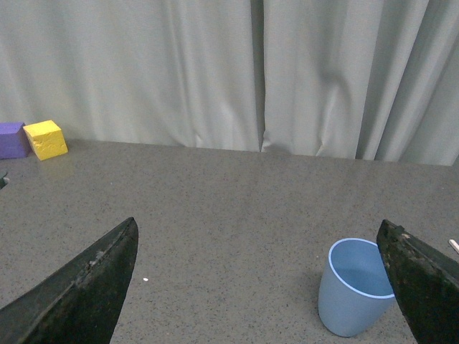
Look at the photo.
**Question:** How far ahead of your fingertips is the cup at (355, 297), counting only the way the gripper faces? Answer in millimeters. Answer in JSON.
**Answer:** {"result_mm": 103}

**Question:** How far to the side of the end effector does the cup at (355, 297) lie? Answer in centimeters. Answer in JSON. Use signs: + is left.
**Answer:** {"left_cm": -11.4}

